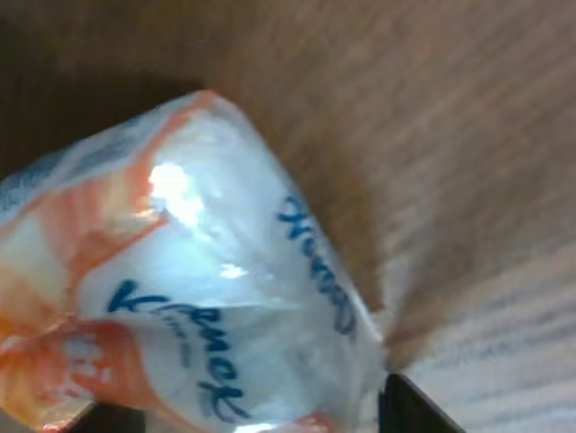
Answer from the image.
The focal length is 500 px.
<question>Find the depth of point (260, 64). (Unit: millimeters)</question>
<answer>I'd say 61 millimeters.</answer>
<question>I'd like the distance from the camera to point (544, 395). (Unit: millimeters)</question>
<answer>The depth is 93 millimeters.</answer>
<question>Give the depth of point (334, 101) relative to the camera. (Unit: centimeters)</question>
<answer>It's about 6.2 centimeters away.</answer>
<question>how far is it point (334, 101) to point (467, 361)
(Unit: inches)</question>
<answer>~2.2 inches</answer>
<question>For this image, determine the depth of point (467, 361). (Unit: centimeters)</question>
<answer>Roughly 9.2 centimeters from the viewpoint.</answer>
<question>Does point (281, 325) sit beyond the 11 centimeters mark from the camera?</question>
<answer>No</answer>
